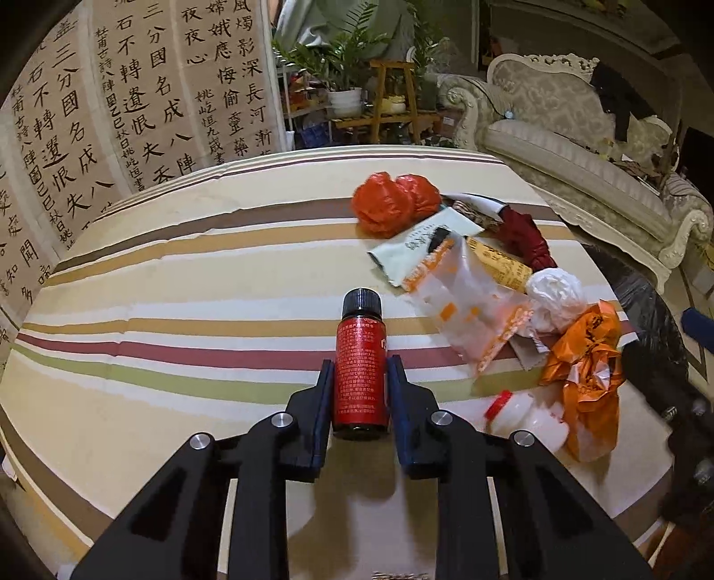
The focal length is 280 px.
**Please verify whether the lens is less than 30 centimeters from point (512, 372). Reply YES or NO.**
YES

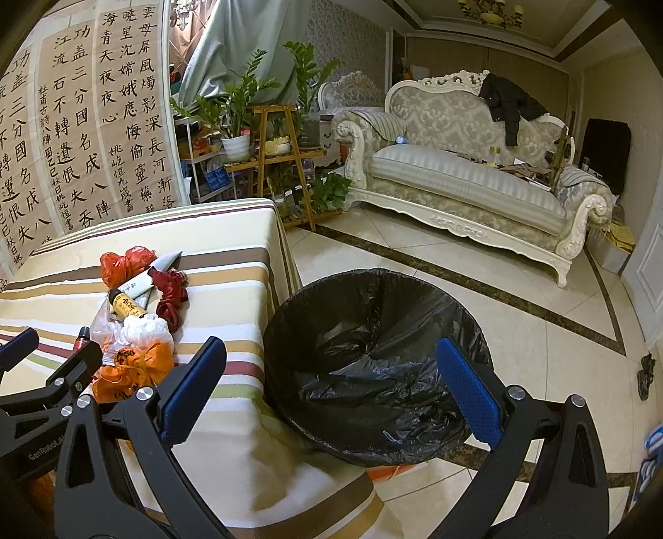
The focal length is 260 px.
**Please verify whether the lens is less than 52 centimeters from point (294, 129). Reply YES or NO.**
NO

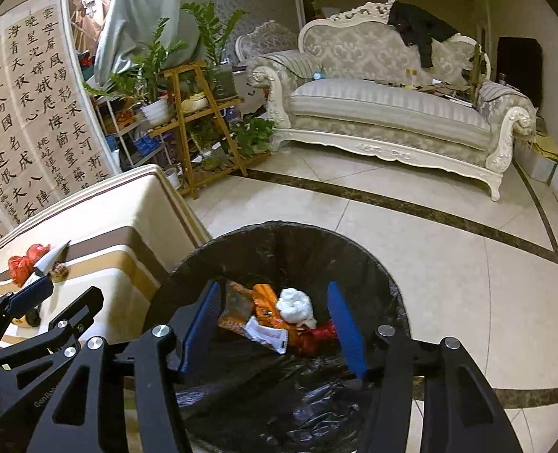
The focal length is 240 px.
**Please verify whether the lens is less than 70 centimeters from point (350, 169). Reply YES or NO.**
NO

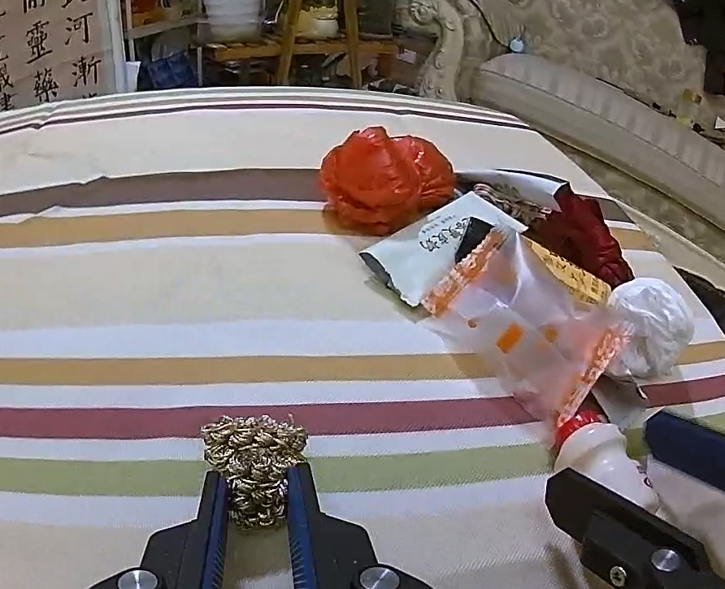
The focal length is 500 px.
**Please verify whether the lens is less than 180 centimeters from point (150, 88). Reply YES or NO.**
YES

